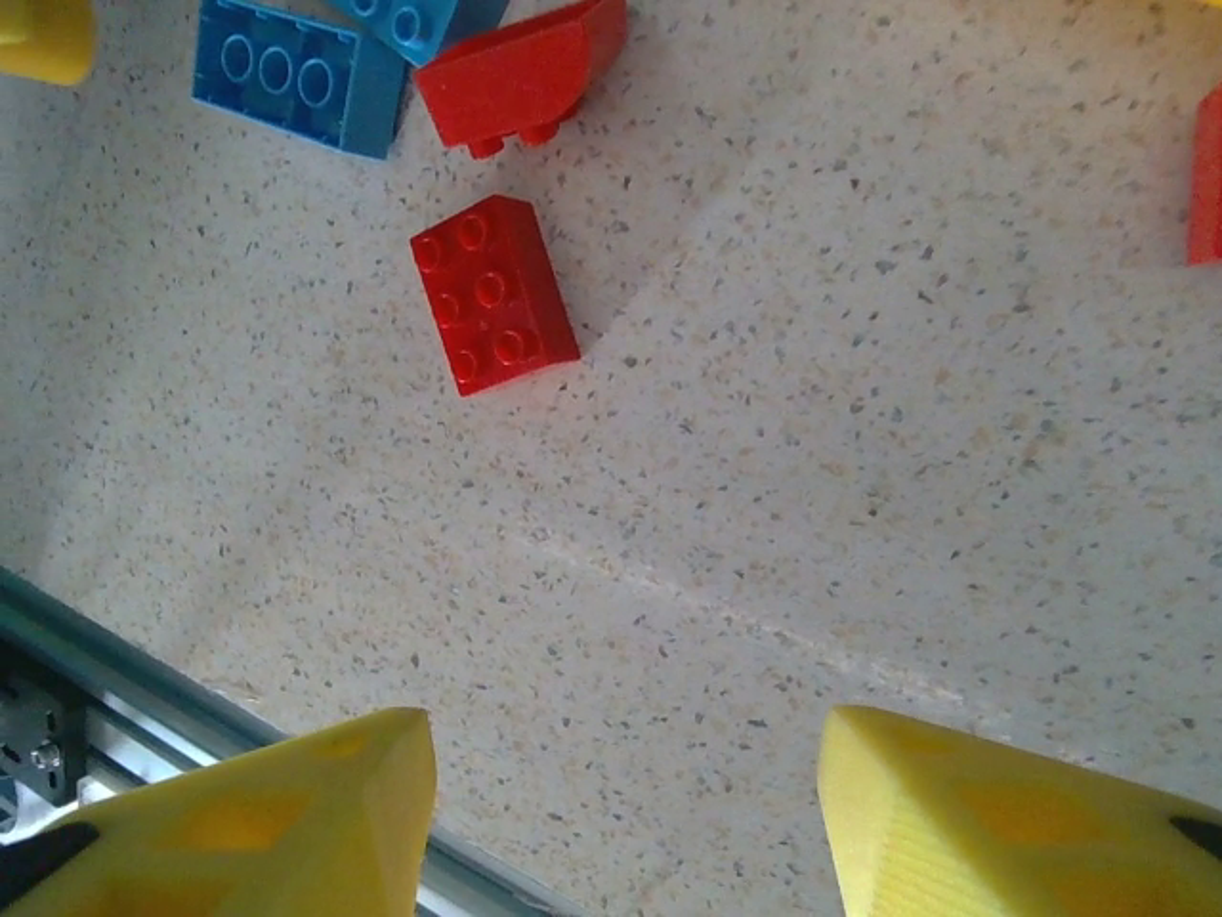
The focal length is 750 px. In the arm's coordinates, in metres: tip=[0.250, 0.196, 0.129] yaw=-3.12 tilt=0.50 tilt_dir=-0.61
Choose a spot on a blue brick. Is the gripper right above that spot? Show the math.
Blue brick: pixel (298, 75)
Spot straight below the gripper: (803, 525)
Gap right in the picture ≈ -0.142 m
Gap up in the picture ≈ 0.126 m
Picture right, in the arm's axes = (cos(yaw), sin(yaw)) = (cos(-3.12), sin(-3.12)) = (-1.000, -0.022)
Picture up, in the arm's axes = (-sin(yaw), cos(yaw)) = (0.022, -1.000)
Move = gap right × picture right + gap up × picture up = -0.142 × (-1.000, -0.022) + 0.126 × (0.022, -1.000) = (0.145, -0.123) m
Target = tip + move = (0.250, 0.196) + (0.145, -0.123) = (0.395, 0.073) m
Distance to move = √(0.145² + (-0.123)²) = 0.190 m
Lined up (within 0.02 m)? 0.190 ≥ 0.02, so no
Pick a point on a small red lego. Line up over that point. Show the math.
Small red lego: pixel (485, 266)
Spot straight below the gripper: (803, 525)
Gap right in the picture ≈ -0.083 m
Gap up in the picture ≈ 0.070 m
Picture right, in the arm's axes = (cos(yaw), sin(yaw)) = (cos(-3.12), sin(-3.12)) = (-1.000, -0.022)
Picture up, in the arm's axes = (-sin(yaw), cos(yaw)) = (0.022, -1.000)
Move = gap right × picture right + gap up × picture up = -0.083 × (-1.000, -0.022) + 0.070 × (0.022, -1.000) = (0.085, -0.068) m
Target = tip + move = (0.250, 0.196) + (0.085, -0.068) = (0.335, 0.128) m
Distance to move = √(0.085² + (-0.068)²) = 0.109 m
Lined up already (within 0.02 m)? 0.109 ≥ 0.02, so no
